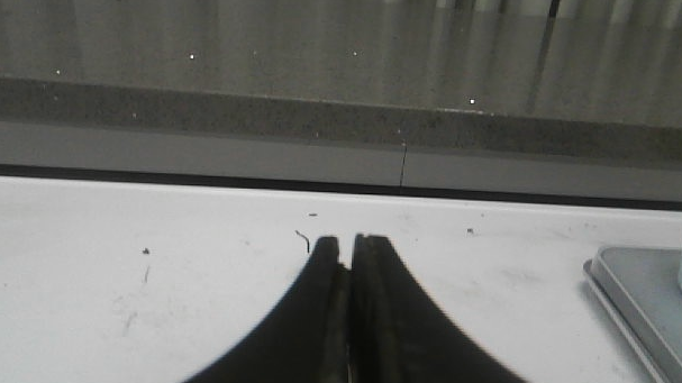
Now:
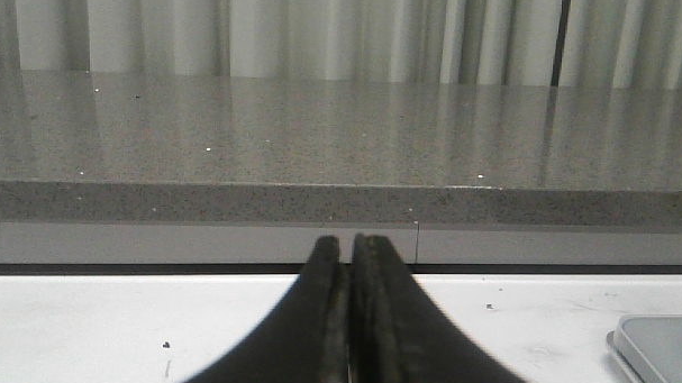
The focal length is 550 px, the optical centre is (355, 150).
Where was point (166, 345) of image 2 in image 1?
[146, 251]
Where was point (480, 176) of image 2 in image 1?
[472, 101]
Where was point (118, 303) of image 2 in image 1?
[97, 207]
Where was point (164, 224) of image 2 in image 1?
[145, 130]
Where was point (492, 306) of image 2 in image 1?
[473, 230]
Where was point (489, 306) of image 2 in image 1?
[470, 230]
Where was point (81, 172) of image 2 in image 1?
[57, 71]
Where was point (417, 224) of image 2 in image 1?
[404, 146]
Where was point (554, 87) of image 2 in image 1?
[552, 18]
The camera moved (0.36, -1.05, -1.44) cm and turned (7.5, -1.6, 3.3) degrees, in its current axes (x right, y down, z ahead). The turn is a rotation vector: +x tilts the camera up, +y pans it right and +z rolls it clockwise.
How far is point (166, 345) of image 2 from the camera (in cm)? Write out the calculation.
Match in image 1: (146, 251)
Lens distortion: small
Without the rotation = (146, 251) rotated by (-7.5, 1.6, -3.3) degrees = (165, 338)
Disparity in y = 338 - 345 = -7 px, too small to triangulate
Estimated depth ~ 44.1 cm
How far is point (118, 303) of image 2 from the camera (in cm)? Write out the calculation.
Match in image 1: (97, 207)
Lens distortion: small
Without the rotation = (97, 207) rotated by (-7.5, 1.6, -3.3) degrees = (115, 295)
Disparity in y = 295 - 303 = -8 px, too small to triangulate
Estimated depth ~ 49.1 cm
